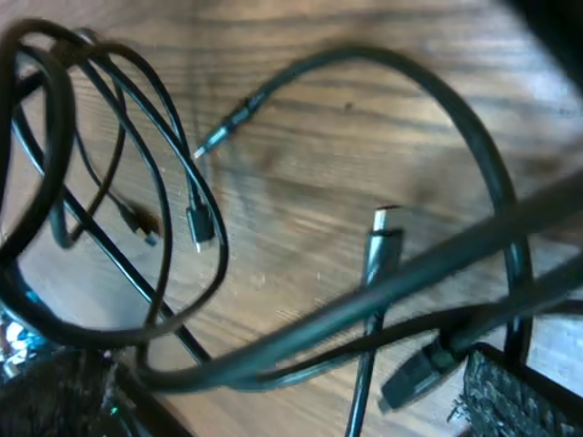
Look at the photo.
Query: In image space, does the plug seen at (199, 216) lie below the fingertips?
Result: No.
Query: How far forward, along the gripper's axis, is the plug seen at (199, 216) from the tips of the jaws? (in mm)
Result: 124 mm or so.
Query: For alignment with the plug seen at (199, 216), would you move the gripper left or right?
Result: Left, judging by the image.
